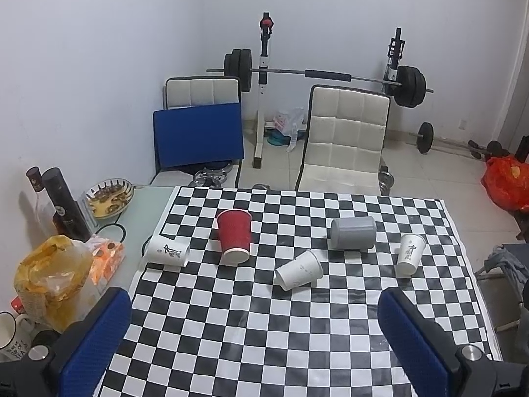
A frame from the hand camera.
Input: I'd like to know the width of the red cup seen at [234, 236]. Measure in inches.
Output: It measures about 3.0 in.
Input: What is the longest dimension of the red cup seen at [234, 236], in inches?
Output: Best guess, 5.4 in.
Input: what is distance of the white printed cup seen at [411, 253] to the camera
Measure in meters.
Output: I'd estimate 0.647 m.
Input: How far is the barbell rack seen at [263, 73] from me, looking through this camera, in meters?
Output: Maybe 2.064 m.
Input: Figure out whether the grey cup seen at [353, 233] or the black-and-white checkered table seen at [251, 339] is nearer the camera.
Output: The black-and-white checkered table, by the look of it.
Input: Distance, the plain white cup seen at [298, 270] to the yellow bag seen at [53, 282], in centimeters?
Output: 48.3 cm
